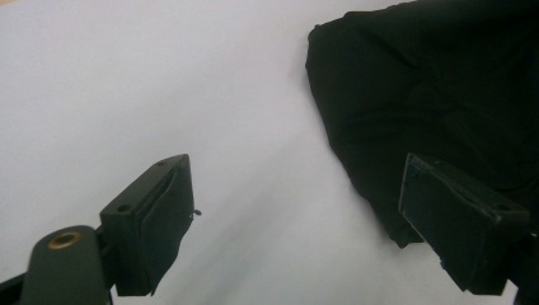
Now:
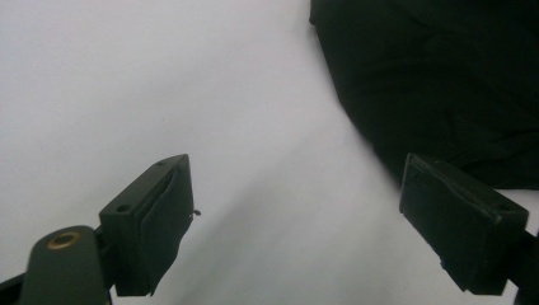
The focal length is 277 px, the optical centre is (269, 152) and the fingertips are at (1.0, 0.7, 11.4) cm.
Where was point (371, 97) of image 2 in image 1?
[362, 142]
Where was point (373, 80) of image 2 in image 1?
[364, 126]
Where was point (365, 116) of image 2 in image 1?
[356, 160]
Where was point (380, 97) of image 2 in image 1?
[371, 142]
